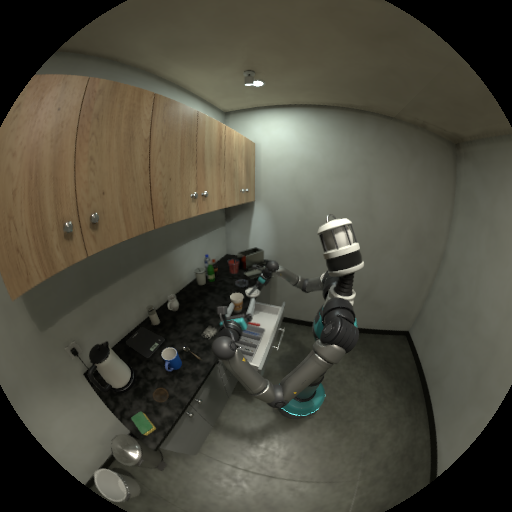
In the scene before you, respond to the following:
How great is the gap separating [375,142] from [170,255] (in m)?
2.007

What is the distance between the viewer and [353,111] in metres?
1.012

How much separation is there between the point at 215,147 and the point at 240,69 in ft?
2.085

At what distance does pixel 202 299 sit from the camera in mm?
1208

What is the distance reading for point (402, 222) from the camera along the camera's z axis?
123.6 centimetres

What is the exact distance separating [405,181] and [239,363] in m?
1.890

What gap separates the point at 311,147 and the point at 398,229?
1154 mm

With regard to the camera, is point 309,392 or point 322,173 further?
point 322,173

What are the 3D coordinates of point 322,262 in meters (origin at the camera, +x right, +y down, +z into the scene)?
(0.683, 0.067, 1.683)

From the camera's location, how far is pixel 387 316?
161.4 cm

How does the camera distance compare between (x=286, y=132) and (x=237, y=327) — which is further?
(x=286, y=132)

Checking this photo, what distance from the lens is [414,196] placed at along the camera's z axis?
43.10 inches

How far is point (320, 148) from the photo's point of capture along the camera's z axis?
128.2 cm

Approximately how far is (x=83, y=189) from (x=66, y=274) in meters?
0.481

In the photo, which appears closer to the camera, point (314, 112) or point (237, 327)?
point (237, 327)

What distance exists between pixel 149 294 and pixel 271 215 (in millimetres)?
1296

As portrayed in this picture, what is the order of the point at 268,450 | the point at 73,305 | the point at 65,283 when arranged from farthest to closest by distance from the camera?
the point at 268,450 → the point at 73,305 → the point at 65,283

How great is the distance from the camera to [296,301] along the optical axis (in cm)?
195.8

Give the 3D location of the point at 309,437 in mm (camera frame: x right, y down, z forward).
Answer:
(424, 1438, 770)

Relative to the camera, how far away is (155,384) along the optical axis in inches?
21.66

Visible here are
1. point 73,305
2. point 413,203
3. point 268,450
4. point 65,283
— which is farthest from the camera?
point 413,203

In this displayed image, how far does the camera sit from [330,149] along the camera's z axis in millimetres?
1254

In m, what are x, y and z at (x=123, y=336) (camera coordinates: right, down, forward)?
(-0.822, 0.499, 0.766)
